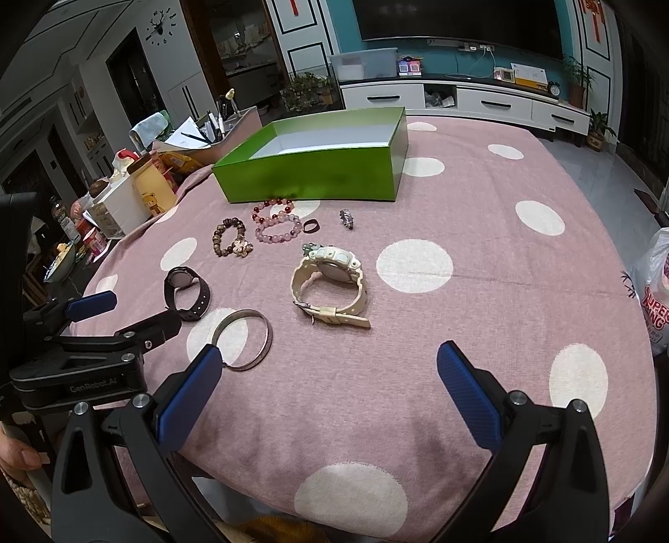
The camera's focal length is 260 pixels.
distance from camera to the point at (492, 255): 21.7cm
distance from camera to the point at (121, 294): 31.4cm
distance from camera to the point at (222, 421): 16.7cm
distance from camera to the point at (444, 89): 140.1cm
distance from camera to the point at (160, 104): 219.6cm
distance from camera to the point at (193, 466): 14.1cm
